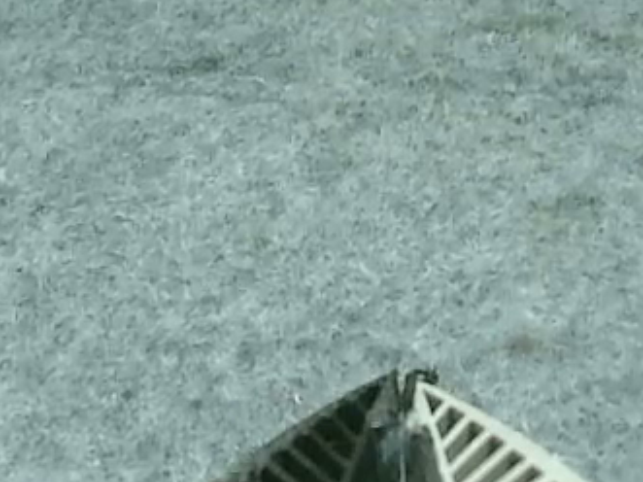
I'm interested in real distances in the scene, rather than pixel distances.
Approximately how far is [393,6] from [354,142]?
0.037m

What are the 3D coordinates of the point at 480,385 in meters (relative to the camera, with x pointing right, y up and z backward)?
(0.031, -0.028, -0.166)

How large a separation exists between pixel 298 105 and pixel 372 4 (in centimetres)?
3.1

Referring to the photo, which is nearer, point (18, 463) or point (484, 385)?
point (484, 385)

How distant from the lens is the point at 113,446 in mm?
186

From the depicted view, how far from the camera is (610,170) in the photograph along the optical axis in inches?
6.91

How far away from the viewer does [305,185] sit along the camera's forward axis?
19.8cm

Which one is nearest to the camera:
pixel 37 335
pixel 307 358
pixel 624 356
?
pixel 624 356

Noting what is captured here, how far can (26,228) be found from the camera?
216 mm

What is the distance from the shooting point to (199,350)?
0.190 metres

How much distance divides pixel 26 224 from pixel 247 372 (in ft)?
0.230

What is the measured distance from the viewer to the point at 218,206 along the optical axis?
20.3 centimetres

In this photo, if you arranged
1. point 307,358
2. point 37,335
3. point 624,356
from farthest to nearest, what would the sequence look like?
point 37,335 > point 307,358 > point 624,356

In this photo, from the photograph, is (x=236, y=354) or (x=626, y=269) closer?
(x=626, y=269)

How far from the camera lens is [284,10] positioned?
0.722 feet

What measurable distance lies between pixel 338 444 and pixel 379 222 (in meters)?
0.079

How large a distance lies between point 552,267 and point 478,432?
0.066 m

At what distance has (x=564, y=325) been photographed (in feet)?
0.543

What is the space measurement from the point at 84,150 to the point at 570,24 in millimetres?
119

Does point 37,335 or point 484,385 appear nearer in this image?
point 484,385

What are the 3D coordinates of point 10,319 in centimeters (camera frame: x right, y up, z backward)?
(-6.9, -1.8, -20.6)

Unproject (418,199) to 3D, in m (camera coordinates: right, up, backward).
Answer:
(0.021, 0.009, -0.187)

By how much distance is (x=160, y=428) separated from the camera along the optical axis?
18.5cm
